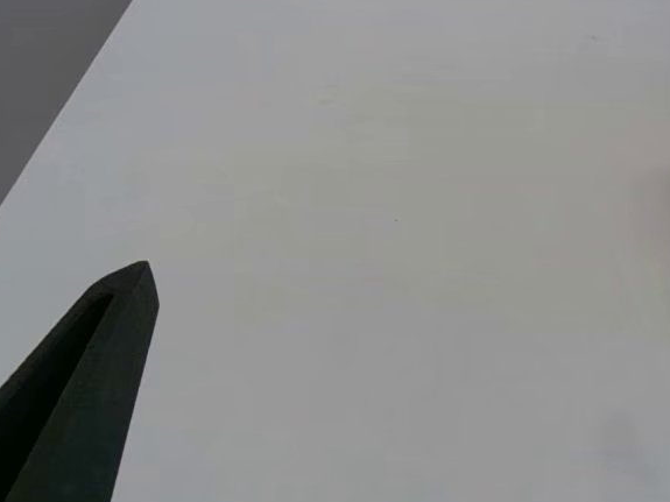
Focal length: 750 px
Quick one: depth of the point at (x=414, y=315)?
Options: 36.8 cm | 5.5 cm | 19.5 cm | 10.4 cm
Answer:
36.8 cm
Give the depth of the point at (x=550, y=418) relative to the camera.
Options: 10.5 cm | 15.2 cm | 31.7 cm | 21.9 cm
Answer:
31.7 cm
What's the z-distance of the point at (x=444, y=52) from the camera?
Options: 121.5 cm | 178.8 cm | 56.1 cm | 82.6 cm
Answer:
56.1 cm
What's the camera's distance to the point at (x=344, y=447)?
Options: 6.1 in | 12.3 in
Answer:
12.3 in
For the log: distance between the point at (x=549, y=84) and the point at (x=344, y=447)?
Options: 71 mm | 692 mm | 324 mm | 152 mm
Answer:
324 mm
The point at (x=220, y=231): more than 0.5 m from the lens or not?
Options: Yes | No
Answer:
No
